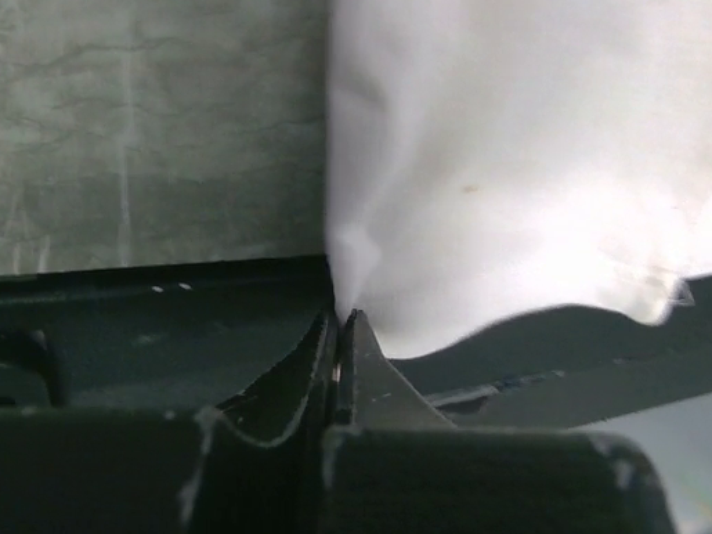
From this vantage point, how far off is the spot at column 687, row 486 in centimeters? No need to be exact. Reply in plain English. The depth is 45 centimetres.
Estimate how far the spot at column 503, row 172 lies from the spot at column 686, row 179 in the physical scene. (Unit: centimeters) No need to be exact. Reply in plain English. Estimated: 7 centimetres.
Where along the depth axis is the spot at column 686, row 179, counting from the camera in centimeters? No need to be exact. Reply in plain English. That's 17 centimetres.
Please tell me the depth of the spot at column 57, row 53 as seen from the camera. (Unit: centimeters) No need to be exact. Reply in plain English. About 10 centimetres.
